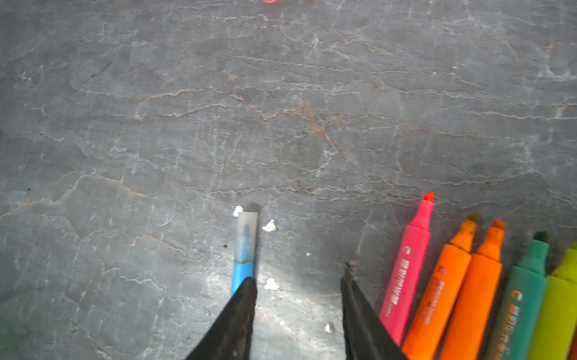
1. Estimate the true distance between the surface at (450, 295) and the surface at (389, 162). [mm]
90 mm
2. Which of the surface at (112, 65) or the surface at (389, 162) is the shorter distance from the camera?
the surface at (389, 162)
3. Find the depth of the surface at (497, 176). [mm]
148 mm
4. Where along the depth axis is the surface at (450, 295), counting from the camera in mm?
129 mm
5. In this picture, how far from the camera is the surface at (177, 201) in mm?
181 mm
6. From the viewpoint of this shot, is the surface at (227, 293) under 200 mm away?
yes
